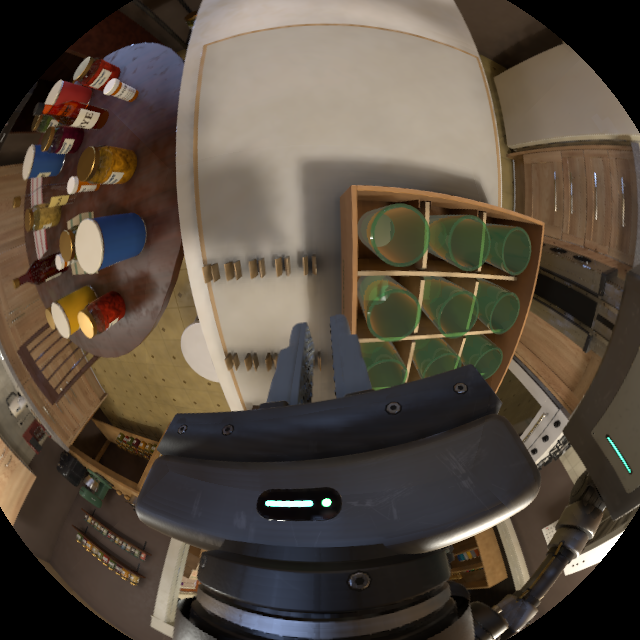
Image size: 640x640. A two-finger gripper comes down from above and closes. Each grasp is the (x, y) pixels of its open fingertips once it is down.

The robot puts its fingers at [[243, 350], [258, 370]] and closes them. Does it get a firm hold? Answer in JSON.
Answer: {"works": true}

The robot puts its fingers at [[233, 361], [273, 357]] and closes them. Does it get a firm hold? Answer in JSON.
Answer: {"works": false, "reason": "blocked"}

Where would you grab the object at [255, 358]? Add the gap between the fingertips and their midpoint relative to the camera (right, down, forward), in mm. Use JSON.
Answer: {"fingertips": [[248, 340], [256, 376]], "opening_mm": 63, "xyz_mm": [-96, 56, 303]}

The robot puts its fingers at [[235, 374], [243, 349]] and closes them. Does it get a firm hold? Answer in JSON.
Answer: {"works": false, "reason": "slips"}

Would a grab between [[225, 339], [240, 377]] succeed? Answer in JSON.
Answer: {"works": true}

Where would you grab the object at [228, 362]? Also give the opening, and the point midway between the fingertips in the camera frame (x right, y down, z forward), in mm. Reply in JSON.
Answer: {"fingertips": [[231, 374], [235, 342]], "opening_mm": 61, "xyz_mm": [-126, 57, 304]}

